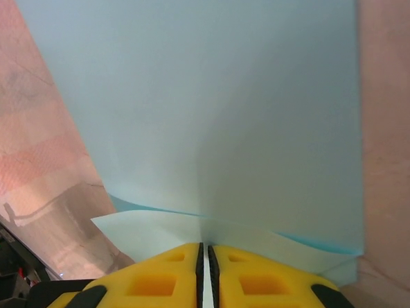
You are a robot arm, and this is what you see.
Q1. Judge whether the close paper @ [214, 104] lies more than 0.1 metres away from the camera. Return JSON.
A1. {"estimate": false}

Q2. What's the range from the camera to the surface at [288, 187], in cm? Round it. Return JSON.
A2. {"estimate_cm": 6}

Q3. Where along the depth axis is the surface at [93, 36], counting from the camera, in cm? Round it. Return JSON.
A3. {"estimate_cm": 8}

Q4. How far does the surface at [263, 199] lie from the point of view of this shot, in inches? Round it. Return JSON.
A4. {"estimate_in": 3}

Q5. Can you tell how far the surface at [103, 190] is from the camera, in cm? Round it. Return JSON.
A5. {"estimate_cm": 13}

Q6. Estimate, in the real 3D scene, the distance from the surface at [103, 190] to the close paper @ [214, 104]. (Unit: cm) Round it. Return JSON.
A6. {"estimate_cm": 9}

